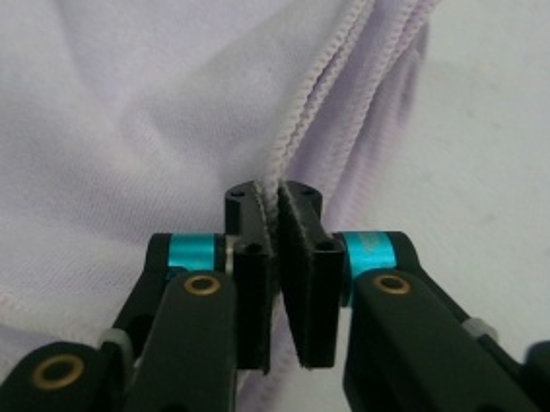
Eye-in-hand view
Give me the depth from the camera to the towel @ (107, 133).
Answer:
about 165 mm
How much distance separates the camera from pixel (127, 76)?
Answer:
about 183 mm
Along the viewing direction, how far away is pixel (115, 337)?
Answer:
about 63 mm
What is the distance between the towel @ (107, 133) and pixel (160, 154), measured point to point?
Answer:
about 25 mm
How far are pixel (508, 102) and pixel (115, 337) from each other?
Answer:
about 191 mm
